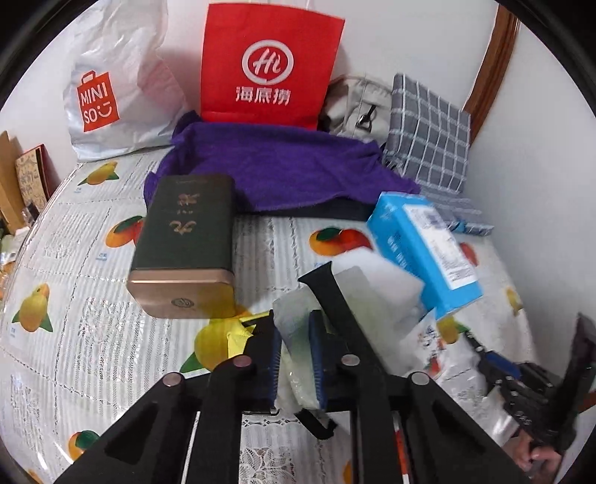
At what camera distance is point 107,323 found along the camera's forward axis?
0.499 ft

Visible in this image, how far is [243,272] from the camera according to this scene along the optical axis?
219mm

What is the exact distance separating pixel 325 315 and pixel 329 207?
16.5cm

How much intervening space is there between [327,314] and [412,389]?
0.084m

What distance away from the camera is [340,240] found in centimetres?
27.2

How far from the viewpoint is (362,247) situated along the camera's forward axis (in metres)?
0.274

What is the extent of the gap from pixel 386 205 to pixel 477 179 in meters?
0.554

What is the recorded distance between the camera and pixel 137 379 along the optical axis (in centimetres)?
13.4

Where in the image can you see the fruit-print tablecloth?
(75, 305)

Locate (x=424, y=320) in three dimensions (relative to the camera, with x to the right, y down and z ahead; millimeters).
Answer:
(114, 54, 173)

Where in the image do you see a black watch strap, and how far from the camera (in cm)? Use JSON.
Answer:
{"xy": [335, 309], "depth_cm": 14.4}

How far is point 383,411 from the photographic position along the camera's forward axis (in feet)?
0.168

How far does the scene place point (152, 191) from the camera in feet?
0.676

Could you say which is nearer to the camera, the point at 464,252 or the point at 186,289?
the point at 186,289

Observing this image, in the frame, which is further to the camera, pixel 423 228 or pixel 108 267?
pixel 423 228

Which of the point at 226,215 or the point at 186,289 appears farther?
the point at 226,215

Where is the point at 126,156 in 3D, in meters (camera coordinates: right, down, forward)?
(-0.297, -0.182, 0.294)

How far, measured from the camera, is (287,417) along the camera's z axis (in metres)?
0.147

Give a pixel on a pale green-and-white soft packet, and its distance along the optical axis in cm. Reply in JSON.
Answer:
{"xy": [298, 335], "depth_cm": 12.7}

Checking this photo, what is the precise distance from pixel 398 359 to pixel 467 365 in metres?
0.162
